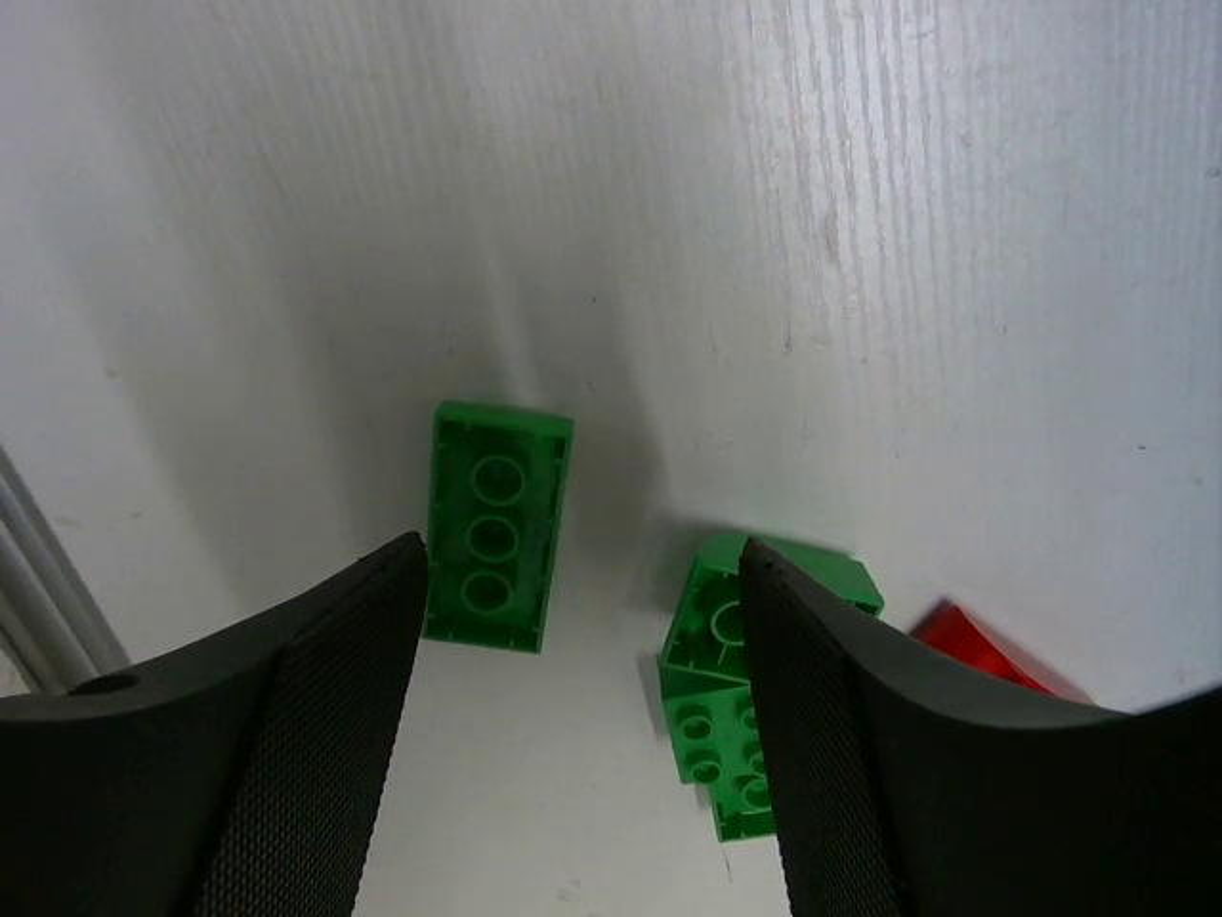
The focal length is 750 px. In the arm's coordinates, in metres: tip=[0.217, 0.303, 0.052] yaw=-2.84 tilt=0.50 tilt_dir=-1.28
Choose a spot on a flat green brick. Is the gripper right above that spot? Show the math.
Flat green brick: at (495, 526)
Where the gripper would land: (586, 471)
Error right in the image ≈ -0.022 m
Error up in the image ≈ -0.011 m
Image right, in the arm's axes = (cos(yaw), sin(yaw)) = (cos(-2.84), sin(-2.84)) = (-0.955, -0.297)
Image up, in the arm's axes = (-sin(yaw), cos(yaw)) = (0.297, -0.955)
Move = error right · image right + error up · image up = -0.022 · (-0.955, -0.297) + (-0.011) · (0.297, -0.955) = (0.018, 0.017) m
Goal = tip + move = (0.217, 0.303) + (0.018, 0.017) = (0.235, 0.320) m
Distance to move = √(0.018² + 0.017²) = 0.025 m
Lined up (within 0.02 m)? 0.025 ≥ 0.02, so no
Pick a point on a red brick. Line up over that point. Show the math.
Red brick: at (984, 646)
Where the gripper would land: (586, 471)
Error right in the image ≈ 0.103 m
Error up in the image ≈ -0.043 m
Image right, in the arm's axes = (cos(yaw), sin(yaw)) = (cos(-2.84), sin(-2.84)) = (-0.955, -0.297)
Image up, in the arm's axes = (-sin(yaw), cos(yaw)) = (0.297, -0.955)
Move = error right · image right + error up · image up = 0.103 · (-0.955, -0.297) + (-0.043) · (0.297, -0.955) = (-0.111, 0.010) m
Goal = tip + move = (0.217, 0.303) + (-0.111, 0.010) = (0.106, 0.313) m
Distance to move = √((-0.111)² + 0.010²) = 0.111 m
Lined up before the move (within 0.02 m)? 0.111 ≥ 0.02, so no
